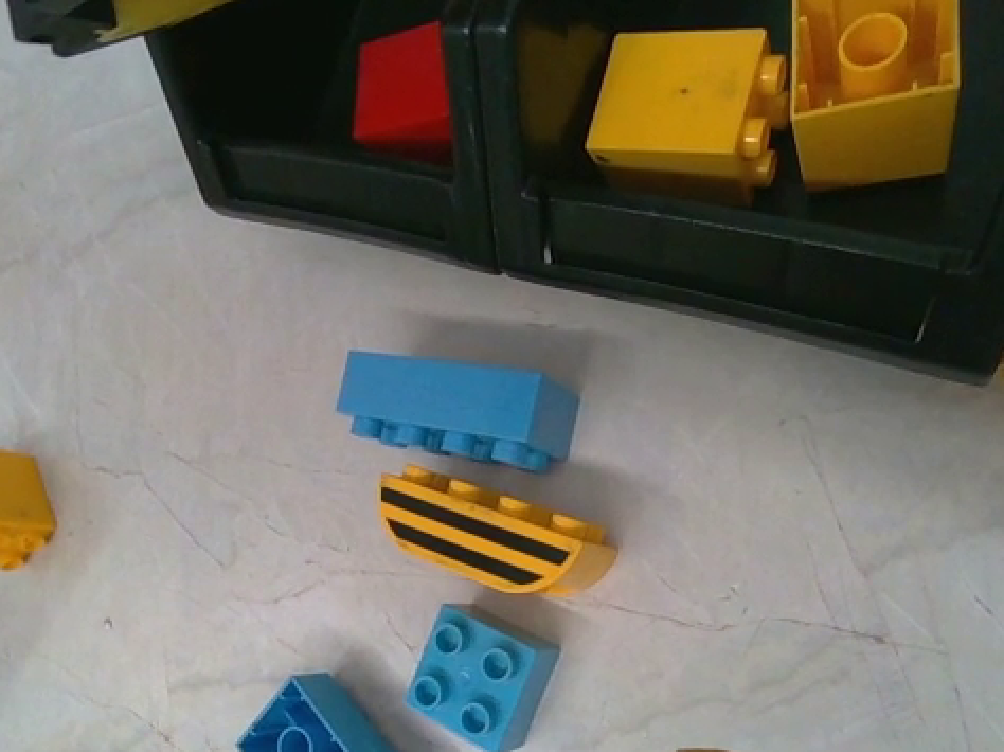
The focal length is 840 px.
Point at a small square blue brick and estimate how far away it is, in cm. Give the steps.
Position in the image: (481, 678)
Endpoints: (423, 656), (536, 704)
Span in the image = √((536 − 423)² + (704 − 656)²) = 123 px
True span ≈ 3.4 cm
Distance from the camera = focal length × true span / span in the image = 840 × 3.4 / 123 = 23.2 cm
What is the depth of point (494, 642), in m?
0.228
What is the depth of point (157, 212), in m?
0.349
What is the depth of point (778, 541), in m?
0.215
